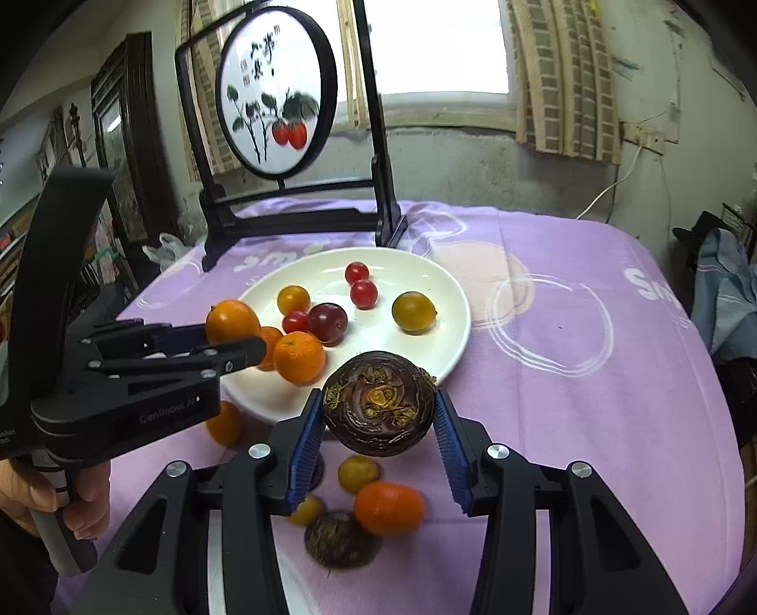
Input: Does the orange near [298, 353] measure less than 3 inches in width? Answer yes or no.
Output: Yes
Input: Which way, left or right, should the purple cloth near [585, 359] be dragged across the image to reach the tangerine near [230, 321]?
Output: Left
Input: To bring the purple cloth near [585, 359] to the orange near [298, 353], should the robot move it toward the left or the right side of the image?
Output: Left
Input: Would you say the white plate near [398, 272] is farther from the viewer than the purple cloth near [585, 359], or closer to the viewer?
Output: Farther
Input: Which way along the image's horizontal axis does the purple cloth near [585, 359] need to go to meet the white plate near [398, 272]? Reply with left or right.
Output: Left
